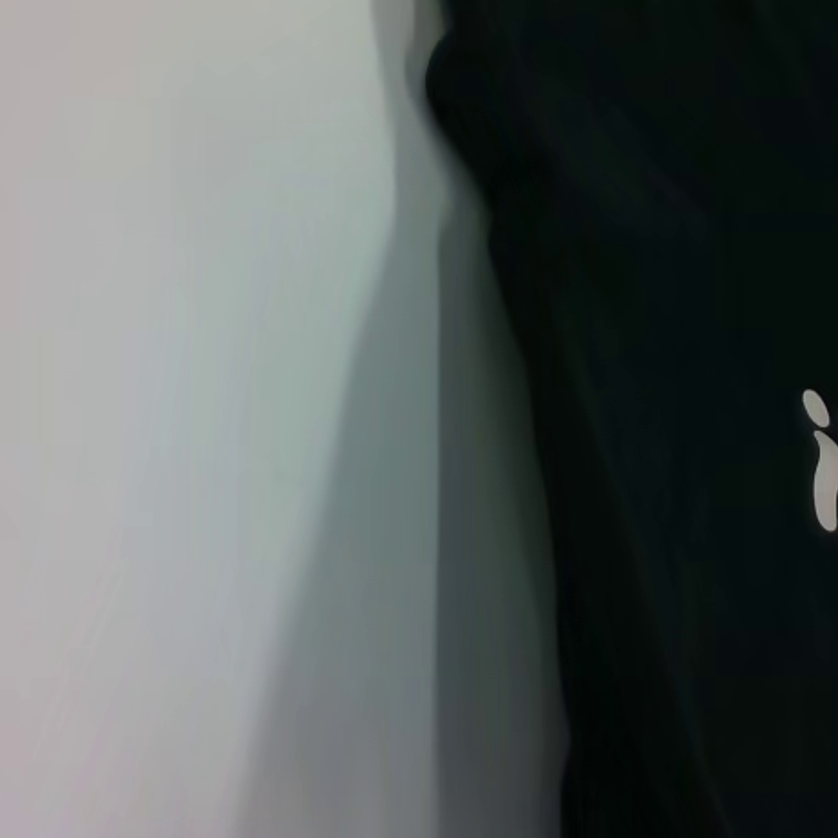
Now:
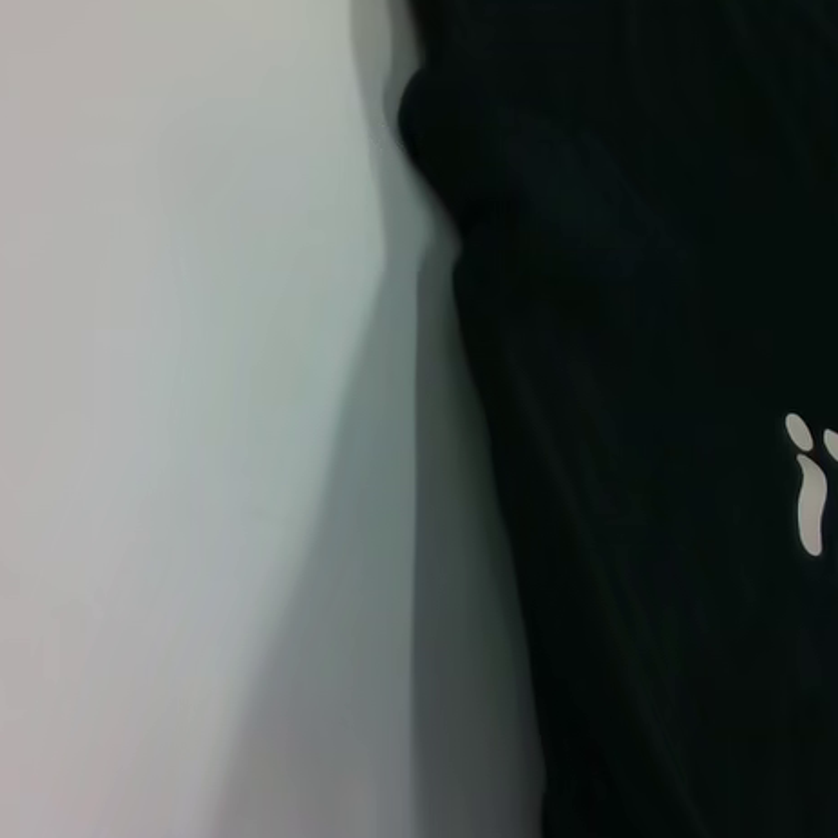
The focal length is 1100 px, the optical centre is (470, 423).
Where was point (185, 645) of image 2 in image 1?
[208, 604]
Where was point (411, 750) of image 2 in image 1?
[430, 713]
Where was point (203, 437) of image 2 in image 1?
[226, 399]
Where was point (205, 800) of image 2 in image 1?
[227, 757]
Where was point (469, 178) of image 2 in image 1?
[491, 146]
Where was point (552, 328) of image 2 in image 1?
[573, 298]
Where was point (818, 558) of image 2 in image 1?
[834, 534]
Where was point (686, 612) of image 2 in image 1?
[702, 584]
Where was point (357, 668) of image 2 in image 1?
[377, 632]
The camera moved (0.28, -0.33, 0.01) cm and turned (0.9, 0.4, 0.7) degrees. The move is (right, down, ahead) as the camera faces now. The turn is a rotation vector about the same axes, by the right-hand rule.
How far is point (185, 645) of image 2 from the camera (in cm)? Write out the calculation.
Same point in image 1: (208, 604)
Lens distortion: small
Corrected for the turn = (208, 604) rotated by (-0.9, -0.4, -0.7) degrees = (201, 625)
Disparity in y = 625 − 645 = -20 px
Pixels from centre = 625 − 423 = 202 px
Depth = (focal length × move down − pixels from centre × move ahead) ÷ disparity = (1100 × (-0.33) − 202 × 0.01) ÷ (-20) = (-363 − 2.02) ÷ (-20) = -365.02 ÷ (-20) = 18.3 cm
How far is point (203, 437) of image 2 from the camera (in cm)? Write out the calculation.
Same point in image 1: (226, 399)
Lens distortion: small
Corrected for the turn = (226, 399) rotated by (-0.9, -0.4, -0.7) degrees = (218, 419)
Disparity in y = 419 − 437 = -18 px
Pixels from centre = 419 − 423 = -4 px
Depth = (focal length × move down − pixels from centre × move ahead) ÷ disparity = (1100 × (-0.33) − (-4) × 0.01) ÷ (-18) = (-363 − (-0.04)) ÷ (-18) = -362.96 ÷ (-18) = 20.2 cm
